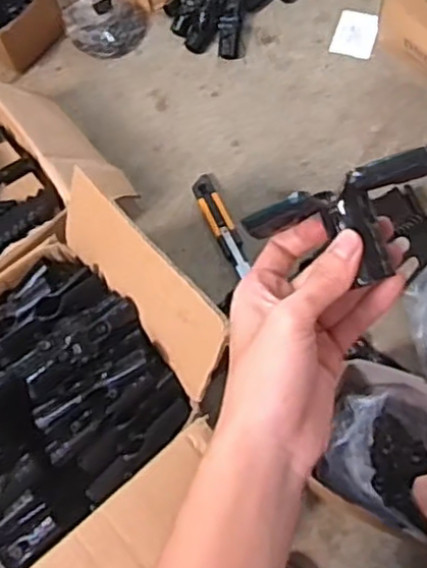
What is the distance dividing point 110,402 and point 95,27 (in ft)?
2.239

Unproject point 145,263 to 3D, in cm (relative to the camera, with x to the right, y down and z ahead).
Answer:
(-7.1, -2.4, 74.8)

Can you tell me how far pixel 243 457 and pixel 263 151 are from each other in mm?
727

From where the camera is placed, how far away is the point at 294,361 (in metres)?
0.386

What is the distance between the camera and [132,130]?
3.670ft

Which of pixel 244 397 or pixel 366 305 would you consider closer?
pixel 244 397

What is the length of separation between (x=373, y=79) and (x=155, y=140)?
0.361 metres

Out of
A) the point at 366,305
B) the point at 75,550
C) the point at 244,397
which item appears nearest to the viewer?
the point at 244,397

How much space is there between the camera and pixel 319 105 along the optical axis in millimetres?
1075

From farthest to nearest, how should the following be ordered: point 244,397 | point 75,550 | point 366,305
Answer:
point 75,550
point 366,305
point 244,397

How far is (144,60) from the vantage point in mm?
1164

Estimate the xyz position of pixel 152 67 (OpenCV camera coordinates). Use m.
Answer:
(-0.104, -0.365, 1.158)

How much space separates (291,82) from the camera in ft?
3.612

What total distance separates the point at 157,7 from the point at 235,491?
3.244 feet

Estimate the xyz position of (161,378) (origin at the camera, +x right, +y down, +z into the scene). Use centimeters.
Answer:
(-5.5, 9.8, 79.5)

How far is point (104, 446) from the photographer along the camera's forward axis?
2.548ft

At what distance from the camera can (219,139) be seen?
108.0cm

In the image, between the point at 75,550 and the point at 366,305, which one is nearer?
the point at 366,305

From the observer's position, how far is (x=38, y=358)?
2.606ft

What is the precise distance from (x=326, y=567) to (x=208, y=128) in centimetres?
62.3

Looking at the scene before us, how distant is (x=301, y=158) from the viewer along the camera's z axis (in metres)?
1.023

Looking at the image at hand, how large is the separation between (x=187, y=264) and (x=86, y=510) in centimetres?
37.0
